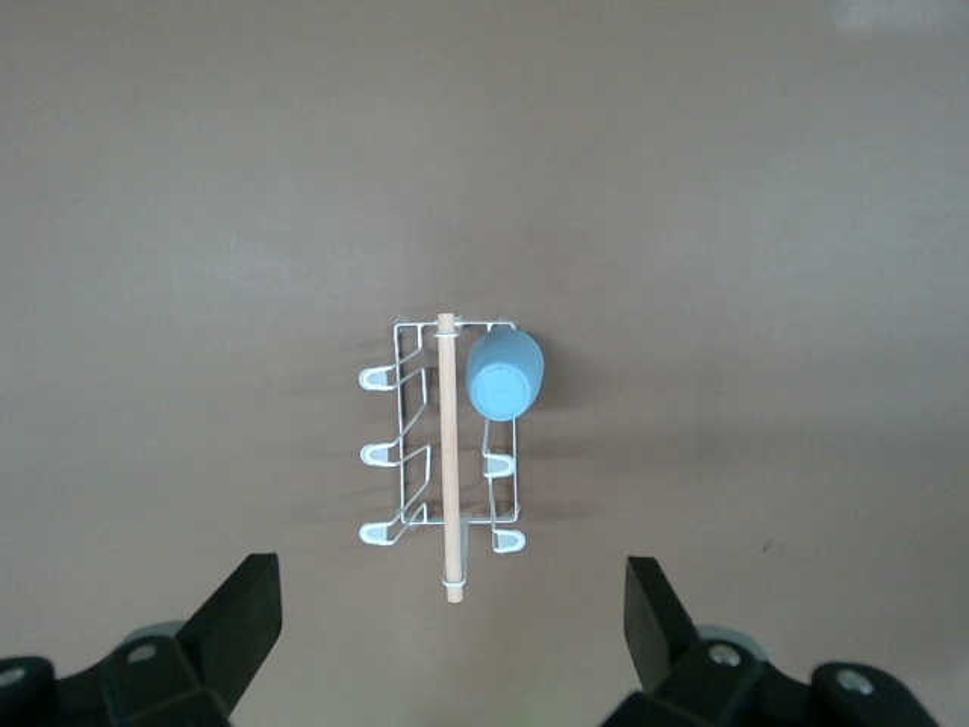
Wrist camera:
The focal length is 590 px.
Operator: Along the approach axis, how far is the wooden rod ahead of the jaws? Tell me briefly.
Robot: Something like 13 in.
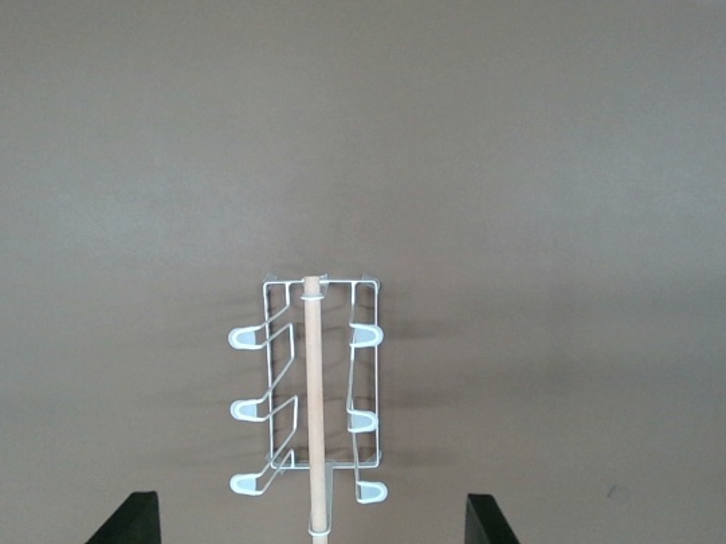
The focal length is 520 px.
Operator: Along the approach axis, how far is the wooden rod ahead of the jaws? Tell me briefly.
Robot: Something like 11 in.
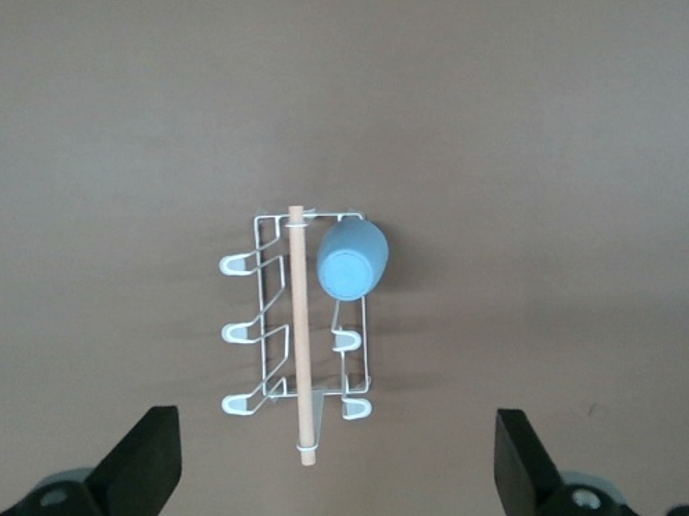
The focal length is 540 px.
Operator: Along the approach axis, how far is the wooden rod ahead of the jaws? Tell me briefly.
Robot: Something like 13 in.
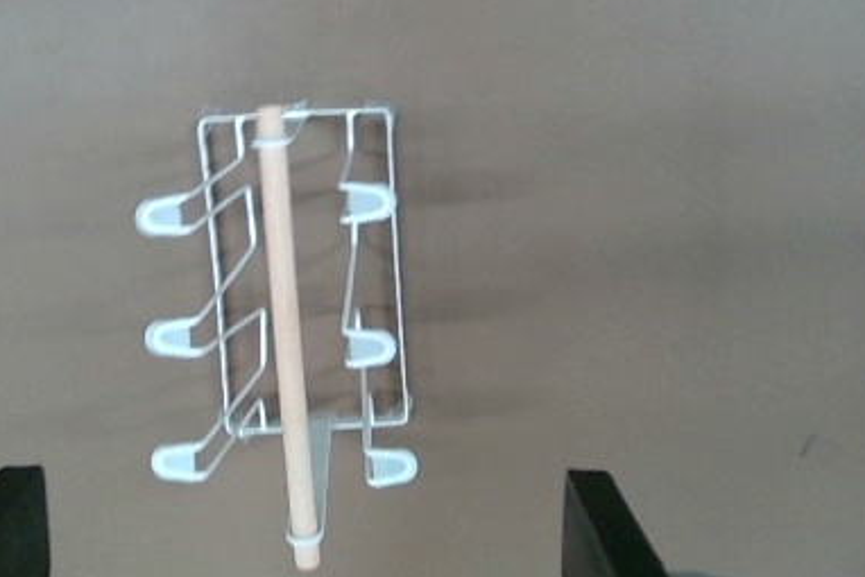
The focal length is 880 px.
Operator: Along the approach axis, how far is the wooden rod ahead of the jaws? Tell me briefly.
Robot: Something like 11 in.
